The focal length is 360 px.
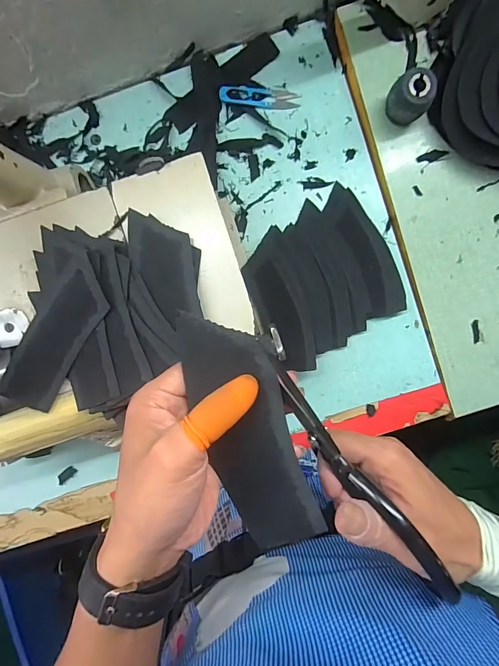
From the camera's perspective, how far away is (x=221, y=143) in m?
0.47

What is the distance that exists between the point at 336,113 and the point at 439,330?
12.24 inches

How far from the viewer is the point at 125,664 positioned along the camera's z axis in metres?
0.20

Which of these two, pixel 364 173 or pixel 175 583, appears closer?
pixel 175 583

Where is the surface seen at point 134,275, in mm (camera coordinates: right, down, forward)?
(-102, -51, 316)

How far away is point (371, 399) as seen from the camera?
475mm

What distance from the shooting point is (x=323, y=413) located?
1.567 feet

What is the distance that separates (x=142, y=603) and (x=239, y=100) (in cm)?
51.9

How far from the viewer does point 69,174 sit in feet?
1.18

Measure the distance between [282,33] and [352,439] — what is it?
1.651 ft

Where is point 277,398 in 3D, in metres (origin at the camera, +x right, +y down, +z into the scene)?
(0.017, 0.038, 0.210)

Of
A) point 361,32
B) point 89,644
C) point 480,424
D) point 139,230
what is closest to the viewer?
point 89,644

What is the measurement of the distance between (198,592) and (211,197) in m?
0.35

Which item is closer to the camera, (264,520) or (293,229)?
(264,520)

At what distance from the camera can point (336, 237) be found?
1.511ft

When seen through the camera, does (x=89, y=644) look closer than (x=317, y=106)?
Yes

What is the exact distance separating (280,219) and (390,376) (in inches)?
9.91

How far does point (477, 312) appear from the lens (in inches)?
18.31

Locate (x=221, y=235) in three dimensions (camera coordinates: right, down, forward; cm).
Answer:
(-2.6, -8.9, 32.9)

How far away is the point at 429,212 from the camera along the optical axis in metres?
0.45

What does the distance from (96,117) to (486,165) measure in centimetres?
50.2

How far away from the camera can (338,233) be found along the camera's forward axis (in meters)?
0.46

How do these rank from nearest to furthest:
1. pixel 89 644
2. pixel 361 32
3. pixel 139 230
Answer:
pixel 89 644, pixel 139 230, pixel 361 32
